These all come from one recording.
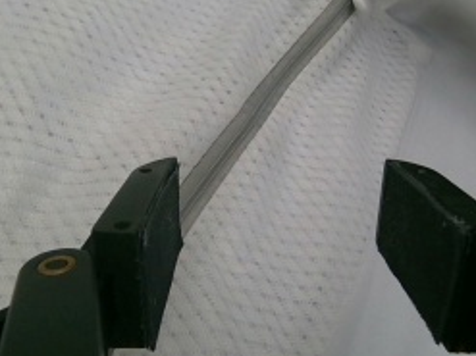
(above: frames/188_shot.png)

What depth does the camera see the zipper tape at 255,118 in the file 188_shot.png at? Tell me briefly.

Maybe 7.7 inches.

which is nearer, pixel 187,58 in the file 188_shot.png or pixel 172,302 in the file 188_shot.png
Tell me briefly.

pixel 172,302 in the file 188_shot.png

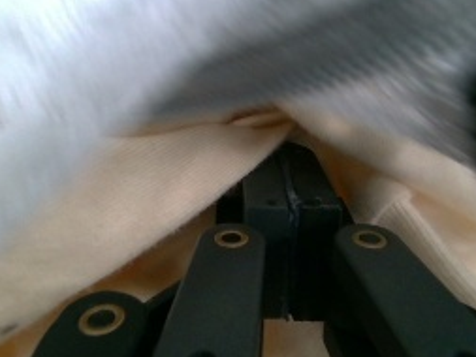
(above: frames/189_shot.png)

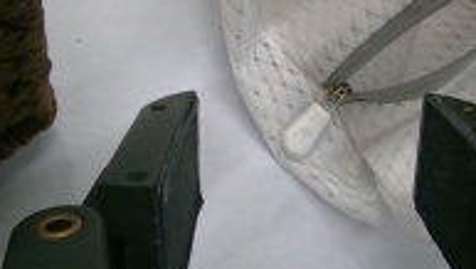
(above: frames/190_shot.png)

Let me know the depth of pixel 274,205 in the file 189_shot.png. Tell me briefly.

Pixel 274,205 in the file 189_shot.png sits about 3.2 inches away.

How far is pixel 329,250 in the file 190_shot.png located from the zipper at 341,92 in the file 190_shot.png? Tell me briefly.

approx 2.0 inches

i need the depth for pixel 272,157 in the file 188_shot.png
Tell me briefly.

Close to 7.5 inches.

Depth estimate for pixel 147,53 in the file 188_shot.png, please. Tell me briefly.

Roughly 7.4 inches.

